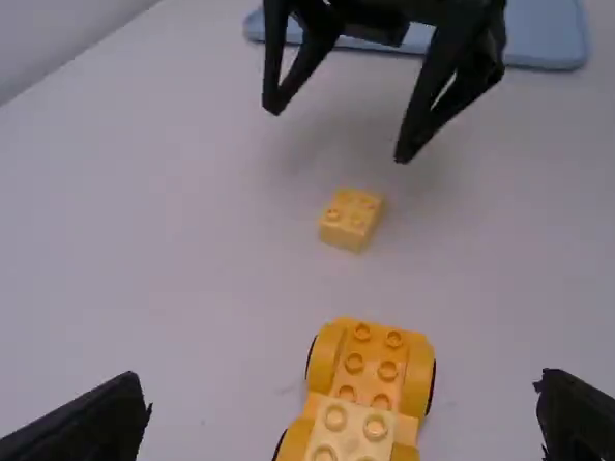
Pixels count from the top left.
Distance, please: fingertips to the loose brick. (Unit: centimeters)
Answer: 17.0
